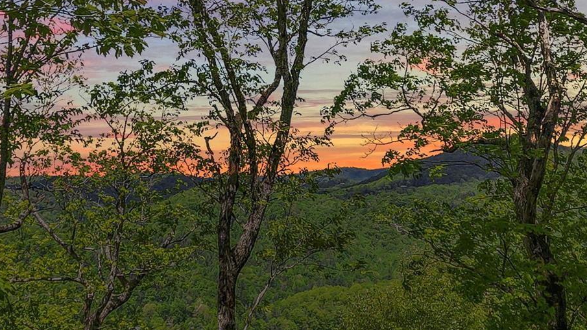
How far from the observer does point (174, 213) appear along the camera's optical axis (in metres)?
17.4

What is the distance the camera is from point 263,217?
1591cm

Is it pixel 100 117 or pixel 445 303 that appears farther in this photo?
pixel 445 303

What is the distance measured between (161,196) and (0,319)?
549 cm

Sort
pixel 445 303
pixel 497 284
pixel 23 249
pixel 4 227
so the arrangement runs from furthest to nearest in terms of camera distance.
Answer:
pixel 445 303, pixel 23 249, pixel 497 284, pixel 4 227

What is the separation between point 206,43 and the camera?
15358mm

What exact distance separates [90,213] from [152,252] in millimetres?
2011

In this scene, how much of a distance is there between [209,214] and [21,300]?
585 cm

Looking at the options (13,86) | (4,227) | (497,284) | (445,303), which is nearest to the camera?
(13,86)

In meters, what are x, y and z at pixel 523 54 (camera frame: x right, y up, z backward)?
(5.49, 2.65, -13.99)

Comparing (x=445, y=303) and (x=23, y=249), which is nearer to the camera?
(x=23, y=249)

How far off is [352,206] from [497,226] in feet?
20.4

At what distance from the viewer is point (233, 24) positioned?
1639cm

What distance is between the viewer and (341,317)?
5227cm

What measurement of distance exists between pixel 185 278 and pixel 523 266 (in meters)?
10.4

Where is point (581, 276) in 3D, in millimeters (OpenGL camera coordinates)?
(5489, -2136, -11126)

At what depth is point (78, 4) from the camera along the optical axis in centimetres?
538

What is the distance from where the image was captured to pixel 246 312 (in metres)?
17.0

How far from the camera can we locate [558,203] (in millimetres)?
14343

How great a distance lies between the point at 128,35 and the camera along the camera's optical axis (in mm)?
6325

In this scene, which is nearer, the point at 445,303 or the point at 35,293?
the point at 35,293

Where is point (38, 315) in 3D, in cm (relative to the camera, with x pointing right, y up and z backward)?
(-746, -439, -1649)

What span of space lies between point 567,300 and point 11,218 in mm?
13180
